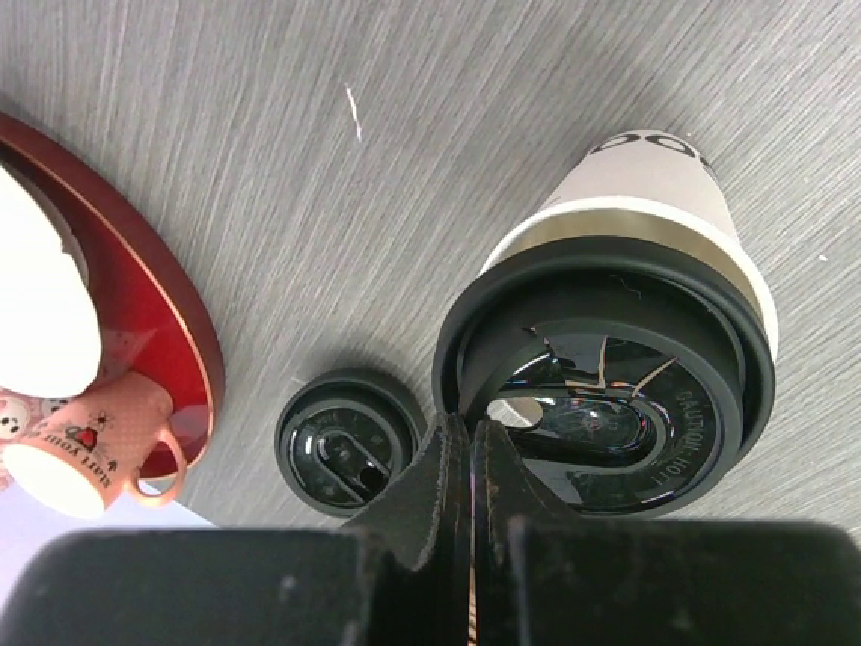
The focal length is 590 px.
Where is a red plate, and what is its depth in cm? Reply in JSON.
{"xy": [159, 337], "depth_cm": 39.8}
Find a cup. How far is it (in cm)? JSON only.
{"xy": [79, 458], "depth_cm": 36.0}
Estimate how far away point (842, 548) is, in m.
0.033
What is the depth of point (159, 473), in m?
0.463
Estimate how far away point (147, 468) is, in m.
0.460
